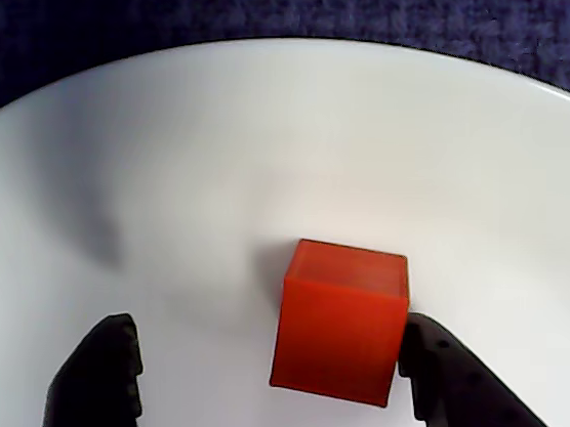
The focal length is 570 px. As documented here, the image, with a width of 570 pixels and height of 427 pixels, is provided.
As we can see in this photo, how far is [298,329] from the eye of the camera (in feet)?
0.290

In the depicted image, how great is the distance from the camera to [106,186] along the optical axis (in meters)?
0.105

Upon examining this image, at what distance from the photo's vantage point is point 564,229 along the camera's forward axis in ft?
0.304

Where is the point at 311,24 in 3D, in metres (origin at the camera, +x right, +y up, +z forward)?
(0.004, 0.033, 0.094)

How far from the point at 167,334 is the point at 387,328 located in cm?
4.7

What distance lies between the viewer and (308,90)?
0.093 m

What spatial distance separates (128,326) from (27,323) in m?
0.038

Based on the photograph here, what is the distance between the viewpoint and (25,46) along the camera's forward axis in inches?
4.06

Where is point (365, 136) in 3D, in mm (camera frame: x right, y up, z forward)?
(14, 13, 95)

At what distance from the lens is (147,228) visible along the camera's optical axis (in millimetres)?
106

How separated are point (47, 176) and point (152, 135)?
0.026 meters

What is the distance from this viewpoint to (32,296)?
0.376ft

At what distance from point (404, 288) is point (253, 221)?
3.0 centimetres

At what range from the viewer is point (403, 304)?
85mm

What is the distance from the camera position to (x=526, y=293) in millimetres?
97

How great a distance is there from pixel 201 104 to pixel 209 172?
0.49 inches

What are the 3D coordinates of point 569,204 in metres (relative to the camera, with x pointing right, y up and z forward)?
(0.052, 0.002, 0.092)
